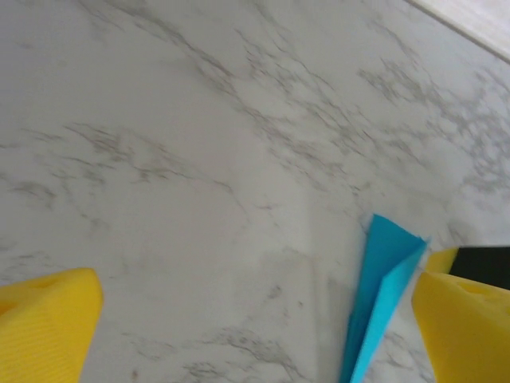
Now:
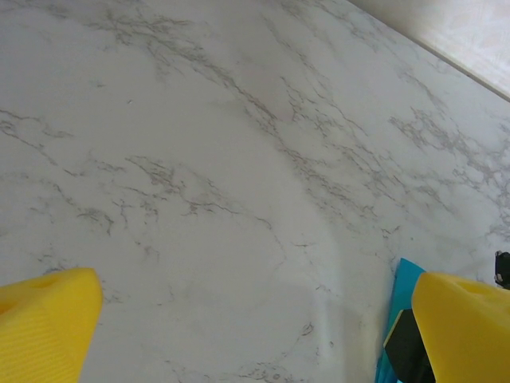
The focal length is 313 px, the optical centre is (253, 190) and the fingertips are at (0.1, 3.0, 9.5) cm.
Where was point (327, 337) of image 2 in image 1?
[296, 298]
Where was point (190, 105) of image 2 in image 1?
[133, 65]
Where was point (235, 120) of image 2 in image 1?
[186, 80]
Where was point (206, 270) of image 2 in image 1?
[162, 238]
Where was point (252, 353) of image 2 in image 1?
[216, 319]
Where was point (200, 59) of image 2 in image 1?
[143, 13]
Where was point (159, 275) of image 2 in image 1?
[110, 247]
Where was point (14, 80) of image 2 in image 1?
out of view
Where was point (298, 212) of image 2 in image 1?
[260, 173]
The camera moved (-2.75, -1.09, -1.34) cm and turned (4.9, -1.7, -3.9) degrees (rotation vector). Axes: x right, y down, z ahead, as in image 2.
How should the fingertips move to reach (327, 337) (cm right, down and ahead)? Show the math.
Match in image 1: (296, 298)
Lens distortion: small
Corrected for the turn = (296, 298) rotated by (-4.9, 1.7, 3.9) degrees = (298, 333)
Shift in x = 298 - 327 = -29 px
Pixels from centre = 298 - 253 = 45 px
Depth = (focal length * move right - pixels from centre * move ahead) / shift = (313 * (-2.75) - 45 * (-1.34)) / (-29) = (-860.75 - (-60.3)) / (-29) = -800.45 / (-29) = 27.6 cm
Right of the camera ≈ 6.6 cm
Down from the camera ≈ 13.1 cm
Offset = (right, down, depth) - fingertips = (6.6, 13.1, 27.6) - (0.1, 3.0, 9.5) = (6.5, 10.1, 18.1) cm
Is that point where the fingertips would close? no
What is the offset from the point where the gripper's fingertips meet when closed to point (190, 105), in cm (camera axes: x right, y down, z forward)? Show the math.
Match in image 1: (133, 65)
Lens distortion: small
Corrected for the turn = (133, 65) rotated by (-4.9, 1.7, 3.9) degrees = (154, 89)
Shift in x = 154 - 190 = -36 px
Pixels from centre = 154 - 253 = -99 px
Depth = (focal length * move right - pixels from centre * move ahead) / shift = (313 * (-2.75) - (-99) * (-1.34)) / (-36) = (-860.75 - 132.66) / (-36) = -993.41 / (-36) = 27.6 cm
Right of the camera = (x - centre x) * depth / focal length = (190 - 253) * 27.6 / 313 = -5.6 cm
Down from the camera = (y - centre y) * depth / focal length = (105 - 190) * 27.6 / 313 = -7.5 cm
Offset = (right, down, depth) - fingertips = (-5.6, -7.5, 27.6) - (0.1, 3.0, 9.5) = (-5.7, -10.5, 18.1) cm
Is that point where the fingertips would close? no
